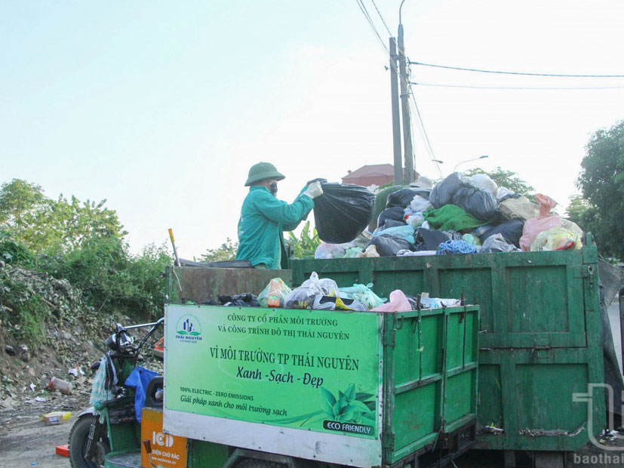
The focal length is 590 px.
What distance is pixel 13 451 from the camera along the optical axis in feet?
20.2

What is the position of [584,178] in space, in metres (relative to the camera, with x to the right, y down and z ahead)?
(13.95, -2.84, 29.94)

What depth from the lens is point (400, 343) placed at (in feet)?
9.88

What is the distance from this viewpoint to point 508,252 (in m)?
4.52

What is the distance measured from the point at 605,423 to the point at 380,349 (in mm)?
2502

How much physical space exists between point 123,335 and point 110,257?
707 cm

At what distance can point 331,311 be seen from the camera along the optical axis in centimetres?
306

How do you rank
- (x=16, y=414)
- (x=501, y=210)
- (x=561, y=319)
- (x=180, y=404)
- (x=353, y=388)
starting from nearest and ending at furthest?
(x=353, y=388) < (x=180, y=404) < (x=561, y=319) < (x=501, y=210) < (x=16, y=414)

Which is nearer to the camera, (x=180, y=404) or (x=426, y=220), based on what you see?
(x=180, y=404)

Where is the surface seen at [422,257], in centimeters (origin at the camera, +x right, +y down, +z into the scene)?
(89, 18, 471)

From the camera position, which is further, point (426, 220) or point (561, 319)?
point (426, 220)

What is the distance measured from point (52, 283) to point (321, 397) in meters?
8.46

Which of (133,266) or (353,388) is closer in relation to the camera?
(353,388)

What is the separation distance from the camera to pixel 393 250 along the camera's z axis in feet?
17.9

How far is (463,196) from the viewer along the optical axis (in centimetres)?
573

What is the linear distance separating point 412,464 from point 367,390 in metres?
0.66

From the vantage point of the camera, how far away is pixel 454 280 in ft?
15.3

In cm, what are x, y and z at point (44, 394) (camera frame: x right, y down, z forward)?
(-372, 224, 838)

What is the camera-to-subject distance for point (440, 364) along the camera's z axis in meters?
3.51

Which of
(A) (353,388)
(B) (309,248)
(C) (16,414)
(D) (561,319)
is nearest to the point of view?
(A) (353,388)

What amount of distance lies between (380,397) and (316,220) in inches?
129

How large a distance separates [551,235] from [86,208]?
30.5 metres

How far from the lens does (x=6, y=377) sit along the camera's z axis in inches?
324
